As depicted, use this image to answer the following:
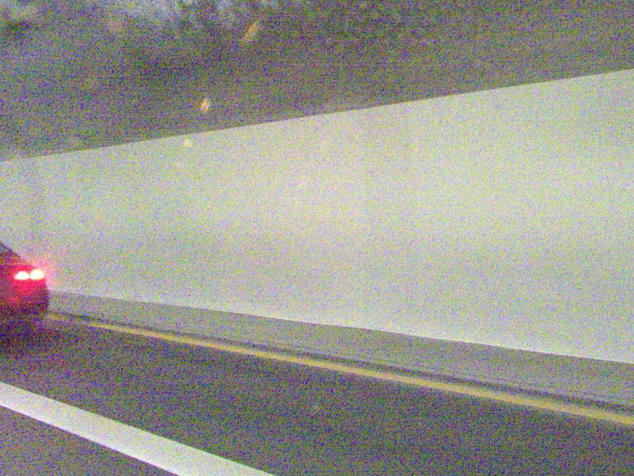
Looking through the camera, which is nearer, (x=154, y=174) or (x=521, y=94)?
(x=521, y=94)

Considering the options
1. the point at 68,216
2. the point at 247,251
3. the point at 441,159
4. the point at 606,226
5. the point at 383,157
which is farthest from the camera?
the point at 68,216

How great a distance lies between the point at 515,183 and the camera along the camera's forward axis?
6.00 meters

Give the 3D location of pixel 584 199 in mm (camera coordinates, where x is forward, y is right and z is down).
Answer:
(5488, 3011, -413)

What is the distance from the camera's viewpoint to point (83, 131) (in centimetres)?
1157

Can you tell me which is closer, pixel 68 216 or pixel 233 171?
pixel 233 171

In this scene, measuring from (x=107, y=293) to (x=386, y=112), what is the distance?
7295 mm

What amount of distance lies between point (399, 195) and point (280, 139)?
7.36 ft

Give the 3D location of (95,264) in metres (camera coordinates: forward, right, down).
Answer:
(11.97, -4.66, 0.54)

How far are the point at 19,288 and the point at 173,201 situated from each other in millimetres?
4127

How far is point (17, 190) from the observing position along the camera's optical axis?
47.1 feet

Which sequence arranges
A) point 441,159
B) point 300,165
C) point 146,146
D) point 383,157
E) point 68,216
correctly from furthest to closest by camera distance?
point 68,216
point 146,146
point 300,165
point 383,157
point 441,159

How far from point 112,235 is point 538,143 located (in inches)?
358

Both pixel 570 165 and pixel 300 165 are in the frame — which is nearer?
pixel 570 165

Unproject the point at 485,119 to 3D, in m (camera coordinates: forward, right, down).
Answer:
(6.06, 2.04, -1.38)

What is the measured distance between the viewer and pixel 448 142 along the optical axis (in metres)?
6.45

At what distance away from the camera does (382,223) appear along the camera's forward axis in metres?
7.31

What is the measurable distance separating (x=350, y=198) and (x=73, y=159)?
7460 millimetres

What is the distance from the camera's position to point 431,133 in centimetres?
659

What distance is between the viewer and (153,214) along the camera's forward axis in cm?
1076

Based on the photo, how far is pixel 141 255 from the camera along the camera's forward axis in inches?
431

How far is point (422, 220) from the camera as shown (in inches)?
270

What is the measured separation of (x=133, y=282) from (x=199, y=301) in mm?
2073
